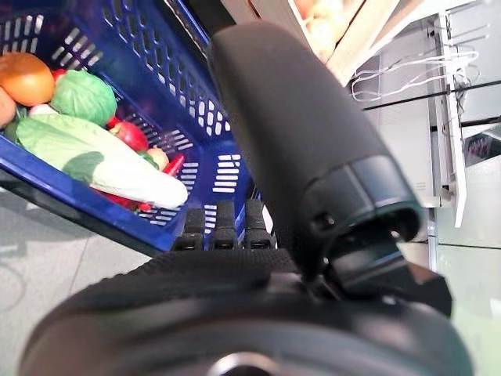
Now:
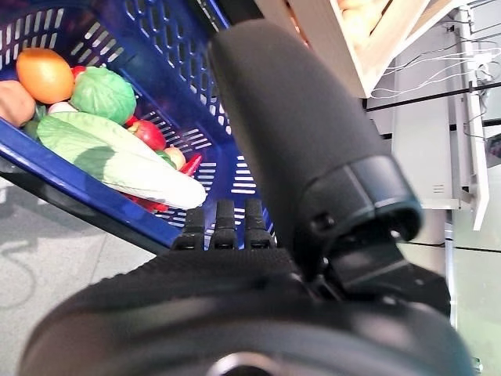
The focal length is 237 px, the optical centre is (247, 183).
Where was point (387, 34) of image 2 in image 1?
[355, 40]
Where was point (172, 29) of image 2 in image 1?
[149, 34]
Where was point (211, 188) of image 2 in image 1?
[193, 187]
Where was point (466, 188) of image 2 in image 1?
[447, 186]
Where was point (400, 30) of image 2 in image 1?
[366, 36]
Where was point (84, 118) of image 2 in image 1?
[65, 120]
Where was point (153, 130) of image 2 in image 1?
[135, 131]
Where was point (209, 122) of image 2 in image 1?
[190, 123]
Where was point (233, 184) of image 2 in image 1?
[215, 183]
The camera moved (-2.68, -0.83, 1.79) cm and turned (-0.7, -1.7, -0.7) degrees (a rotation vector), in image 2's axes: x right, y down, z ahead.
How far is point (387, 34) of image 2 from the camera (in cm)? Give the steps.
Match in image 1: (355, 40)
Lens distortion: small
Without the rotation = (355, 40) rotated by (0.7, 1.7, 0.7) degrees = (366, 35)
Parallax in x = 366 - 387 = -21 px
Pixels from centre = 366 - 247 = 119 px
Depth = (focal length * move right - pixels from centre * move ahead) / parallax = (237 * (-2.68) - 119 * 1.79) / (-21) = (-635.16 - 213.01) / (-21) = -848.17 / (-21) = 40.4 cm
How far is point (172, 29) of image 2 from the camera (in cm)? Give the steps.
Match in image 1: (149, 34)
Lens distortion: small
Without the rotation = (149, 34) rotated by (0.7, 1.7, 0.7) degrees = (158, 31)
Parallax in x = 158 - 172 = -14 px
Pixels from centre = 158 - 247 = -89 px
Depth = (focal length * move right - pixels from centre * move ahead) / parallax = (237 * (-2.68) - (-89) * 1.79) / (-14) = (-635.16 - (-159.31)) / (-14) = -475.85 / (-14) = 34.0 cm
